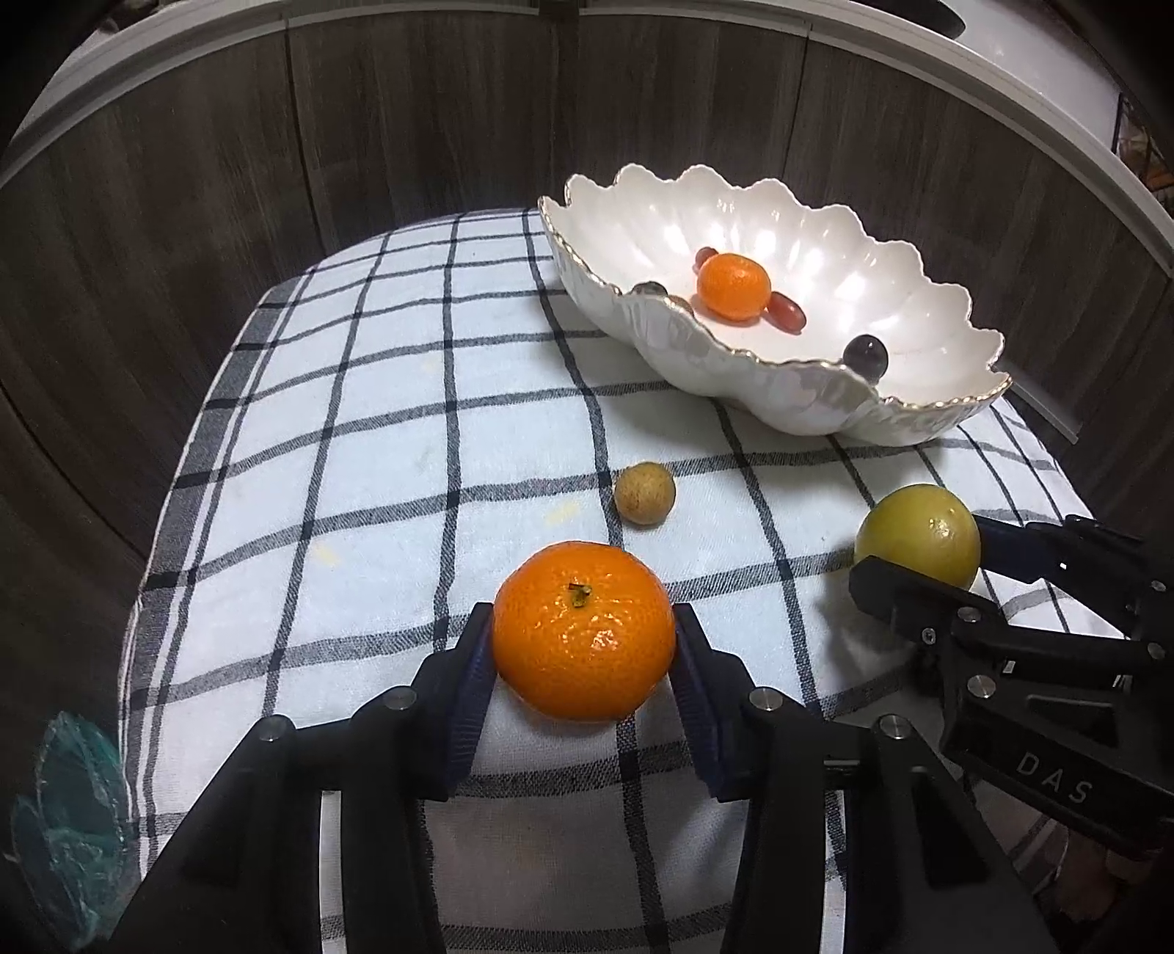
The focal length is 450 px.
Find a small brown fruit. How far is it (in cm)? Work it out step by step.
Position in the image: (646, 488)
Endpoints: (644, 462), (644, 525)
Apparent size = 525 - 462 = 63 px
True size ≈ 2.2 cm
Depth = focal length · true size / apparent size = 450 · 2.2 / 63 = 15.7 cm
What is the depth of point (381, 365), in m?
0.22
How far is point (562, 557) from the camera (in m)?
0.10
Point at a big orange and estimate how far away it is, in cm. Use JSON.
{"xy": [585, 634], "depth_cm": 9.2}
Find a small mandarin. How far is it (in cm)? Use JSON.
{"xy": [731, 282], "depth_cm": 22.4}
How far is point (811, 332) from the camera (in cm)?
25.1
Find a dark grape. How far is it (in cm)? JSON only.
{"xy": [866, 352], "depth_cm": 20.9}
